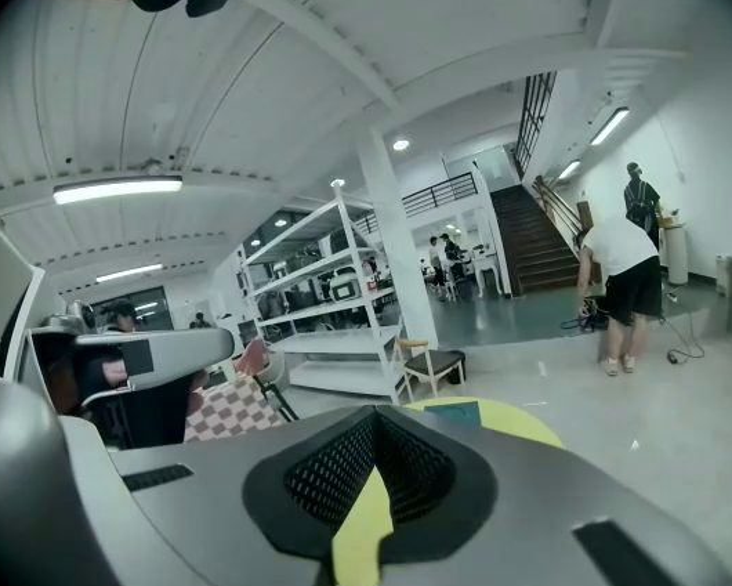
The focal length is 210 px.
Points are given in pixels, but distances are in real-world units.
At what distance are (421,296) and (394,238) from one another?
0.596 meters

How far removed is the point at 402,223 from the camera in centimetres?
182.9

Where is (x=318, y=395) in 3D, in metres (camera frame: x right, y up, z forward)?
(-0.562, -1.185, 2.234)

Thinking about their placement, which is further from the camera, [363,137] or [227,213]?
[227,213]

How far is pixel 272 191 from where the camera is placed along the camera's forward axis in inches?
97.22

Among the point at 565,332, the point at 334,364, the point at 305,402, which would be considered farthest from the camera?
the point at 334,364

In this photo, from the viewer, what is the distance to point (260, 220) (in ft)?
10.032

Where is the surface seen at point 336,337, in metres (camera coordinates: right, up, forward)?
(-0.335, -0.501, 2.287)

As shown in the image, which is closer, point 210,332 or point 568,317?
point 210,332

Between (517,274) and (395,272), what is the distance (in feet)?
7.345

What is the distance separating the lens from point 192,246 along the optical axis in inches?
119.41

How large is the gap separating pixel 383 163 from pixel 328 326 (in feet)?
7.047

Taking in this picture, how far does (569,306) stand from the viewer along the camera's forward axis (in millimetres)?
1747

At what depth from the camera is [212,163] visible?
5.637 ft

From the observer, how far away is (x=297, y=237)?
2124 mm

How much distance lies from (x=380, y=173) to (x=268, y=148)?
1.243m

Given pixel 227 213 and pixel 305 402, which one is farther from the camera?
pixel 227 213

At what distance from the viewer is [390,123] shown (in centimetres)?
169.2

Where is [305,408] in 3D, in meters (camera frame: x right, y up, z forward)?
(-0.658, -1.230, 2.024)

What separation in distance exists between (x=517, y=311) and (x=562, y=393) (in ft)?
4.354

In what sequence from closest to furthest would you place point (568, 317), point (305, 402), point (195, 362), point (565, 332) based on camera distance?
point (195, 362), point (565, 332), point (568, 317), point (305, 402)

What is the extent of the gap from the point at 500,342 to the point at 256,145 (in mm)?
3049

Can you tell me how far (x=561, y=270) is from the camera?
8.391ft
